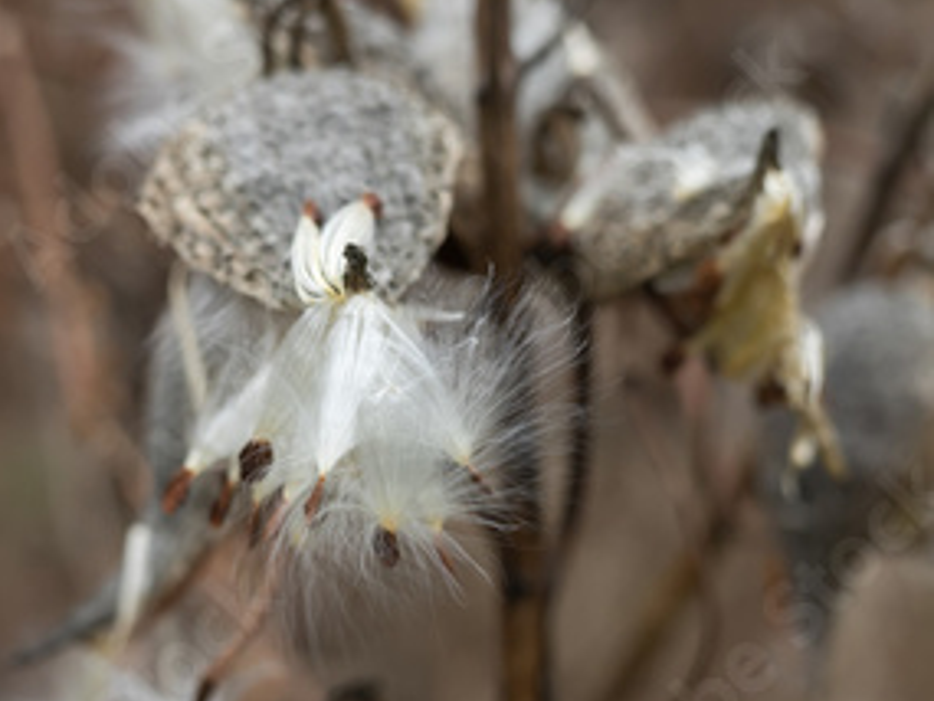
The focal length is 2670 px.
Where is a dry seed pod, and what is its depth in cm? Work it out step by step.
Position in the image: (296, 168)
Endpoints: (142, 204), (460, 152)
Size in the image = √((460 - 142)² + (204 - 152)²) = 322 px
Physical size ≈ 3.8 cm
Distance = focal length × physical size / size in the image = 2670 × 3.8 / 322 = 31.5 cm
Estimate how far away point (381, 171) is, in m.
0.31
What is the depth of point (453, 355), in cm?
29.8
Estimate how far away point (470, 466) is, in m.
0.29
